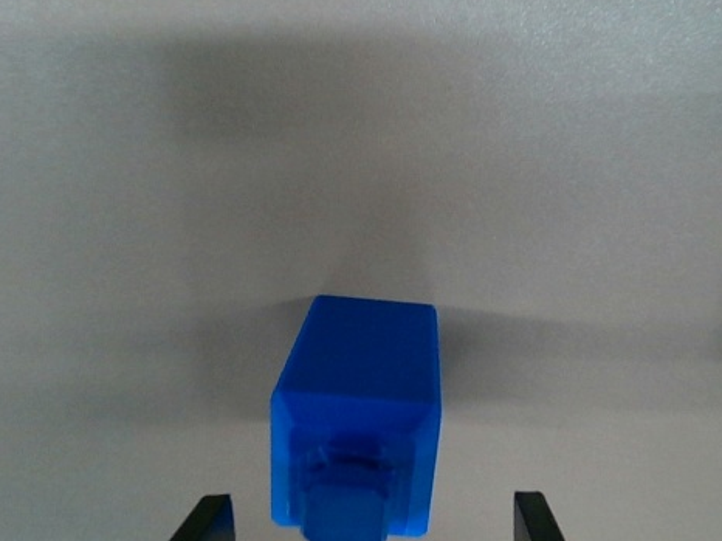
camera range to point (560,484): 23.8 cm.
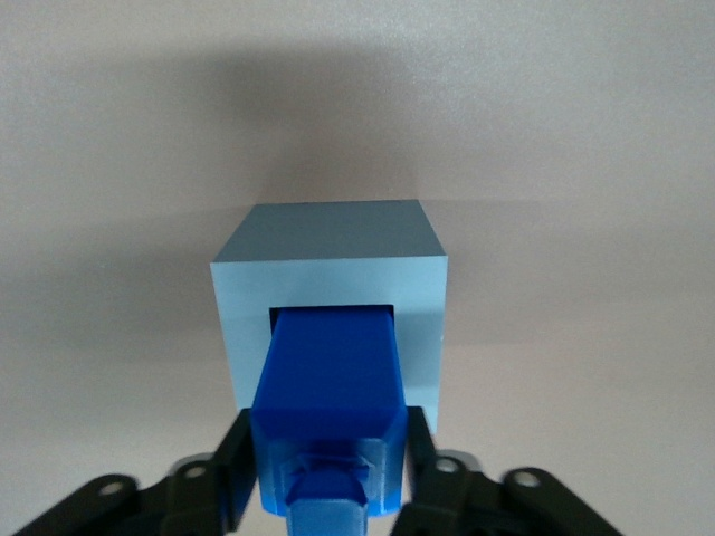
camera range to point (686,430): 30.8 cm.
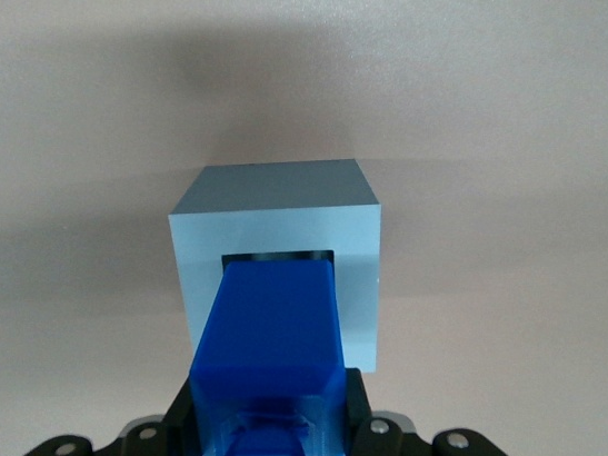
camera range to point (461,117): 24.6 cm.
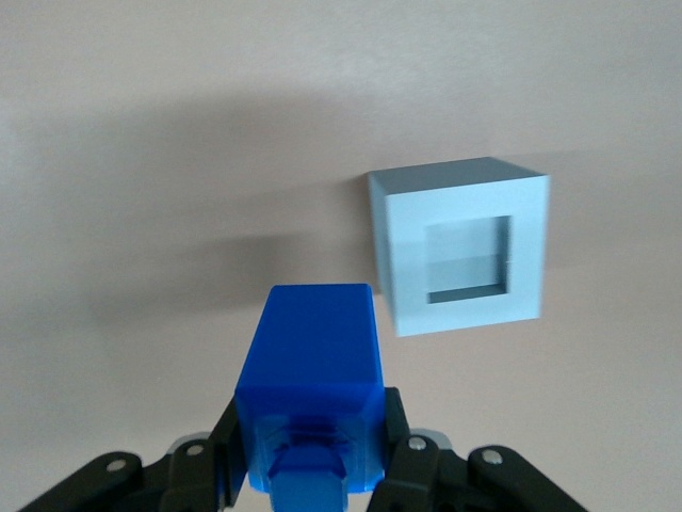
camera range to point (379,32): 26.6 cm.
